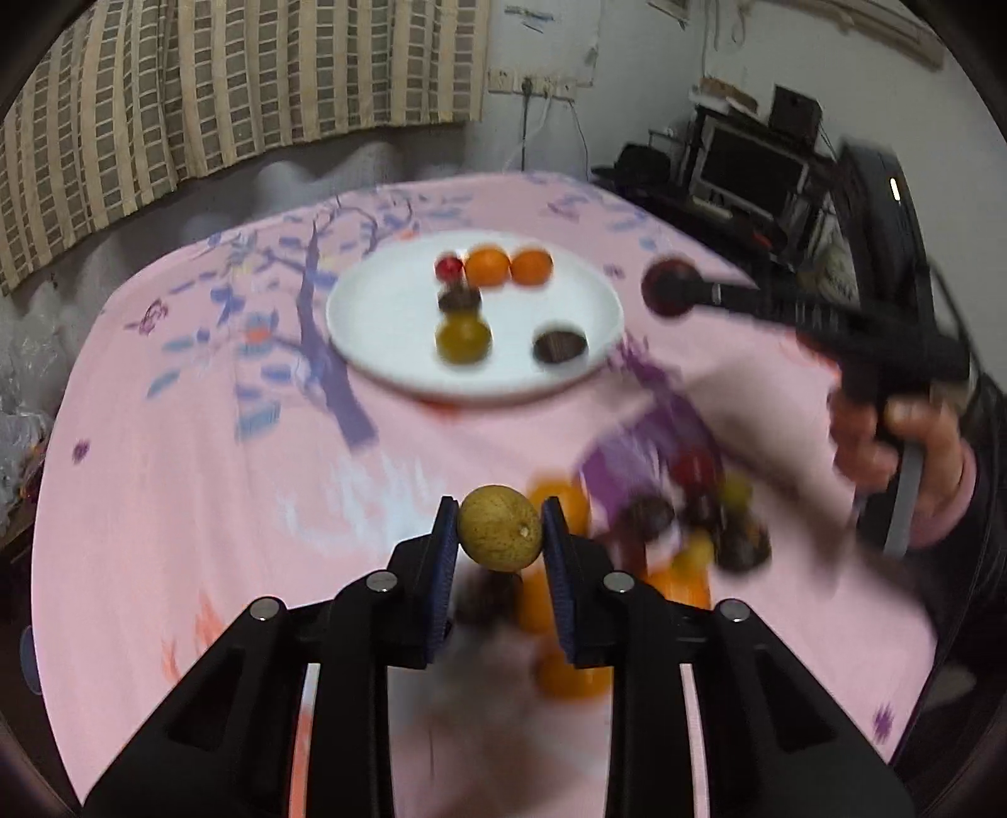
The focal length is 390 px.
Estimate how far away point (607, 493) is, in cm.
23.3
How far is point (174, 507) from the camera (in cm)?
18.6
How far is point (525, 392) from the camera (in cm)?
27.7
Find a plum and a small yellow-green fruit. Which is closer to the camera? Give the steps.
Plum: pixel (672, 288), depth ~ 18.1 cm
Small yellow-green fruit: pixel (499, 527), depth ~ 10.7 cm
Compare the depths: 10.7 < 18.1
Closer to the camera: small yellow-green fruit
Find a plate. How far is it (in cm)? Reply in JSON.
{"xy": [378, 328], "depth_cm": 31.5}
